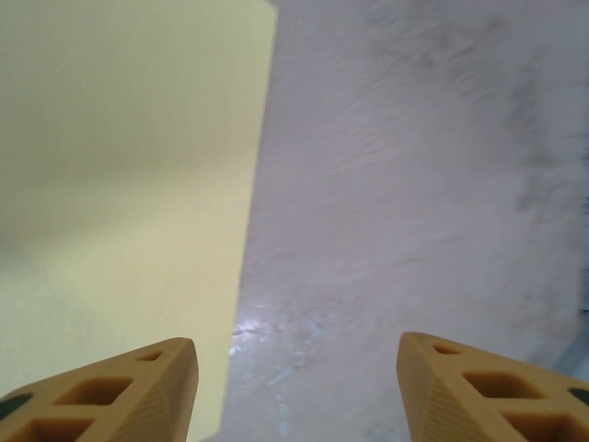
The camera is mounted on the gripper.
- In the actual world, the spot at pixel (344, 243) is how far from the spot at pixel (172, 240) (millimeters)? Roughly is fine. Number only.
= 103
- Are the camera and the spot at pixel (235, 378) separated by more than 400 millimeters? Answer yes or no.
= No.
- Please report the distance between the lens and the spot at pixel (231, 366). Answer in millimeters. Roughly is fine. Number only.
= 174
